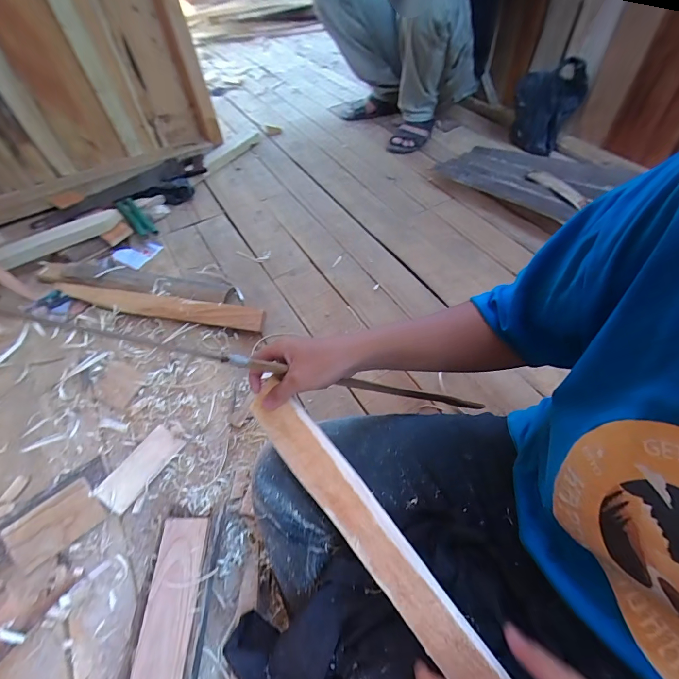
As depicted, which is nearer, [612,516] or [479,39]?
[612,516]

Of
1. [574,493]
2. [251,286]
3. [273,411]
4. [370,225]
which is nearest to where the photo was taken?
[574,493]

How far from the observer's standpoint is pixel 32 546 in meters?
0.538

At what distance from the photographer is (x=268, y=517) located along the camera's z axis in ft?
1.352

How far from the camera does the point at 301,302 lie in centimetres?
82.5

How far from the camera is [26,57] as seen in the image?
1.046 meters

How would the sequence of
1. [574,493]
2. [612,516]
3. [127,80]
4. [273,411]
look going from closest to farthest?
[612,516]
[574,493]
[273,411]
[127,80]

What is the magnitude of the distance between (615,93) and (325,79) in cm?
128.7

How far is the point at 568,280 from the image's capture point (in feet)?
0.977

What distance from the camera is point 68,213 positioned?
1.080 meters

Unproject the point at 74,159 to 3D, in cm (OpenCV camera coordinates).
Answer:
(-89.5, -61.0, 121.2)

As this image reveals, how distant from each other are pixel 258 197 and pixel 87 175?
65.2 cm

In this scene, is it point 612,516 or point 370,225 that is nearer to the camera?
point 612,516

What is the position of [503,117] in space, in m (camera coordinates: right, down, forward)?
(0.605, -0.816, 1.321)

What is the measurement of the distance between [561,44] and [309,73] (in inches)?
52.40

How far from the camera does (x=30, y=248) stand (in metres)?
0.943

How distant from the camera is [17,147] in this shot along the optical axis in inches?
43.92

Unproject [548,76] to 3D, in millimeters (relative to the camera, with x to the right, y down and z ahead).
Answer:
(609, -766, 1045)

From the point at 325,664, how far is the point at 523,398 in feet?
1.702

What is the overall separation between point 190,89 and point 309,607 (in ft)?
5.160

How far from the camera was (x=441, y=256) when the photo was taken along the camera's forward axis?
89.5 cm

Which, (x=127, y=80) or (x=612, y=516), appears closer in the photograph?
(x=612, y=516)

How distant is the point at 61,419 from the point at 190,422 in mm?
262
